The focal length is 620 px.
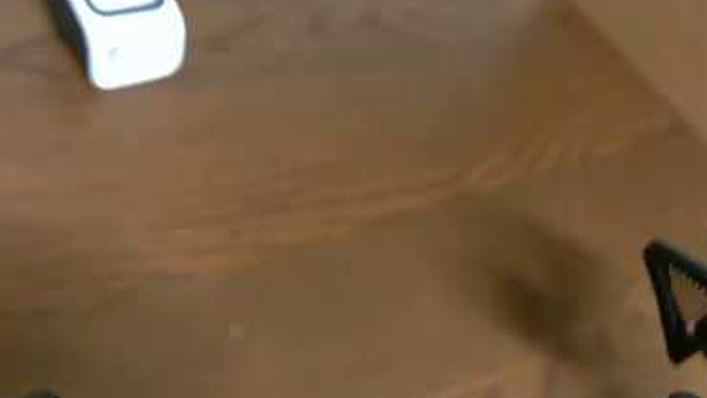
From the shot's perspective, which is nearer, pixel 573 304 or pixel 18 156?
pixel 18 156

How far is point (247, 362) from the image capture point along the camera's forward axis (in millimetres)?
443

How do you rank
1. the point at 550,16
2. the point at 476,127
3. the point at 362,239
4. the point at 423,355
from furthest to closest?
the point at 550,16 > the point at 476,127 > the point at 362,239 > the point at 423,355

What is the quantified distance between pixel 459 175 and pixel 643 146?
13.50 inches

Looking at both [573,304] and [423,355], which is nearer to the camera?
[423,355]

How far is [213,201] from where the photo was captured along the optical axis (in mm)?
513

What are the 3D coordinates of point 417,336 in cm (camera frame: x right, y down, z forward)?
(5.4, 11.5, 51.3)

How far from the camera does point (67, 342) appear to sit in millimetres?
403

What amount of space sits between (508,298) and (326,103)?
0.267 metres

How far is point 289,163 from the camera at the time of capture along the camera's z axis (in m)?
0.570

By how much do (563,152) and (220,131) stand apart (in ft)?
1.396

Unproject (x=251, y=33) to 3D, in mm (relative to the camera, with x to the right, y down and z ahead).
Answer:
(-109, -177, 660)

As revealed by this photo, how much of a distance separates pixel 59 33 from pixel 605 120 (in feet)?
2.219

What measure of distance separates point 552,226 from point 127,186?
43.3 centimetres

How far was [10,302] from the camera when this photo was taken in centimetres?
40.4

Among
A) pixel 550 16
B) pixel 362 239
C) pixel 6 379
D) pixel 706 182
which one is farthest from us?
pixel 550 16

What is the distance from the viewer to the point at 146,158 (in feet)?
1.683

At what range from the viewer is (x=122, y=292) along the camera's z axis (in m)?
0.436

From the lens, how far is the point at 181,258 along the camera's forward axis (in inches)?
18.50

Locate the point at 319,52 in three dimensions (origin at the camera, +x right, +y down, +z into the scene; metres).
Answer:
(-0.038, -0.163, 0.685)

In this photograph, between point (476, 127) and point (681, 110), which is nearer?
point (476, 127)

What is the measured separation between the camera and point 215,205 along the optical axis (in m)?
0.511

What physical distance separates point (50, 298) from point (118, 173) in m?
0.119
